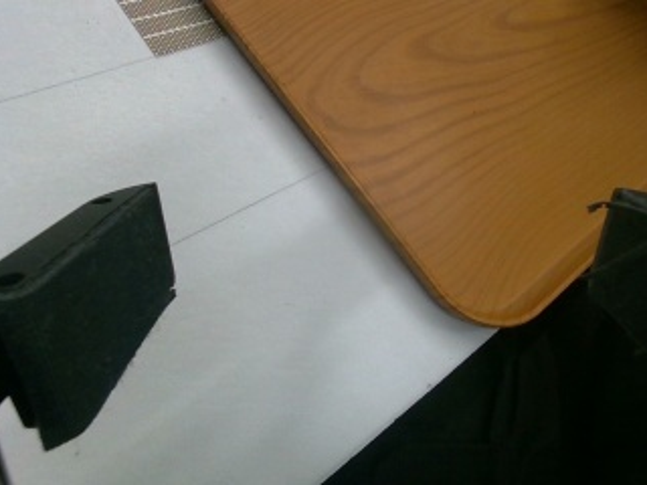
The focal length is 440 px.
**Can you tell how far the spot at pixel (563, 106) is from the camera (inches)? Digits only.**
10.1

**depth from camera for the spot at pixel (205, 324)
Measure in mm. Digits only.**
170

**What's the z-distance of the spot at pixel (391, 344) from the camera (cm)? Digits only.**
18.1

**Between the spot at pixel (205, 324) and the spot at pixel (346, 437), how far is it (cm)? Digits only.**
6.8

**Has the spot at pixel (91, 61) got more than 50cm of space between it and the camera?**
no

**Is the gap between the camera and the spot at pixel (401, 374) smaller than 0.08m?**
no

